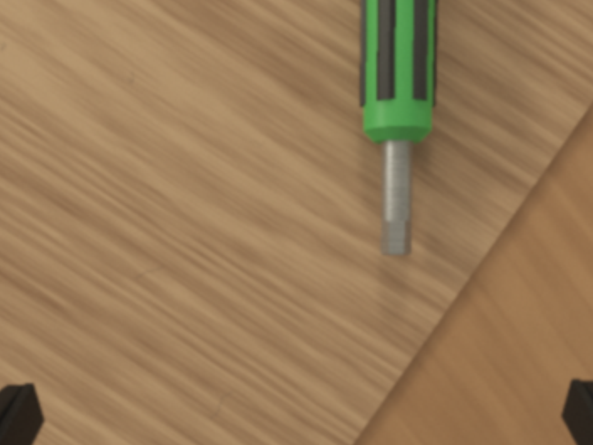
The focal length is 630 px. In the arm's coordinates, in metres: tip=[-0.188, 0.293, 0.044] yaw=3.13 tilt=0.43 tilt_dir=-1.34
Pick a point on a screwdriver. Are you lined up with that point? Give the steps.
Screwdriver: pixel (398, 49)
Where the gripper would land: (332, 330)
Gap right in the picture ≈ 0.019 m
Gap up in the picture ≈ 0.080 m
Picture right, in the arm's axes = (cos(yaw), sin(yaw)) = (cos(3.13), sin(3.13)) = (-1.000, 0.012)
Picture up, in the arm's axes = (-sin(yaw), cos(yaw)) = (-0.012, -1.000)
Move = gap right · picture right + gap up · picture up = 0.019 · (-1.000, 0.012) + 0.080 · (-0.012, -1.000) = (-0.020, -0.080) m
Goal = tip + move = (-0.188, 0.293) + (-0.020, -0.080) = (-0.208, 0.213) m
Distance to move = √((-0.020)² + (-0.080)²) = 0.082 m
Lined up (within 0.02 m)? 0.082 ≥ 0.02, so no
